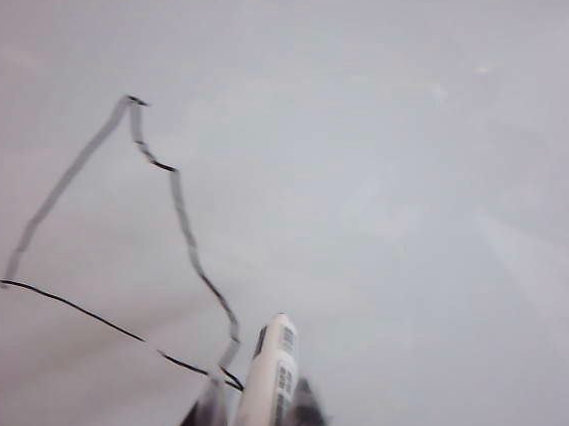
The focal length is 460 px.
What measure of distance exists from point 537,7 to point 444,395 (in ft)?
0.912

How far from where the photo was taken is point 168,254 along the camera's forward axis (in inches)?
12.76

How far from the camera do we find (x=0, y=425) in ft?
1.174

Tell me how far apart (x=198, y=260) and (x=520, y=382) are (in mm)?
219

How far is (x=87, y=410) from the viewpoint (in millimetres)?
349

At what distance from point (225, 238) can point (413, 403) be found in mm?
162

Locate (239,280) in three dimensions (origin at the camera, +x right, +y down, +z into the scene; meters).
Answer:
(-0.030, 0.046, 0.312)

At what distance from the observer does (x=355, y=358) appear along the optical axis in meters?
0.294

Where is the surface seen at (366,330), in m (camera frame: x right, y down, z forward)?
(0.053, 0.076, 0.293)

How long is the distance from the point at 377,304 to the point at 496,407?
0.093m

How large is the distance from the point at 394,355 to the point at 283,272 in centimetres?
8.8

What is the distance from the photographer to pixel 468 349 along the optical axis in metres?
0.282

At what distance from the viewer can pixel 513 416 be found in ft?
0.908

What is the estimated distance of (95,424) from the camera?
350mm

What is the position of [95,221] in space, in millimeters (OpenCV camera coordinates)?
(-136, 6, 337)

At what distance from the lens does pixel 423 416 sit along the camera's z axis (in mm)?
289

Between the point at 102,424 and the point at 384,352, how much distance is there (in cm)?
21.8

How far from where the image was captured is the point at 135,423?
343mm
